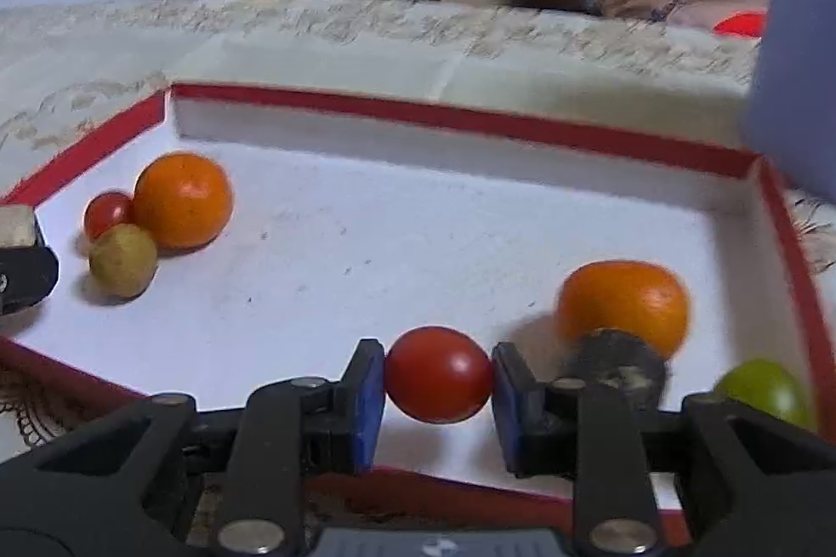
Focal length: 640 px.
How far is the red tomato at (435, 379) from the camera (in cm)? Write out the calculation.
Actual span ≈ 2.1 cm
Endpoints: (418, 420), (456, 331)
Span in the image = √((456 − 418)² + (420 − 331)²) = 97 px
Distance = focal length × actual span ÷ span in the image = 640 × 2.1 ÷ 97 = 13.9 cm
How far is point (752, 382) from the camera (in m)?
0.161
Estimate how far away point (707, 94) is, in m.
0.428
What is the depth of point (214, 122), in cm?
33.6
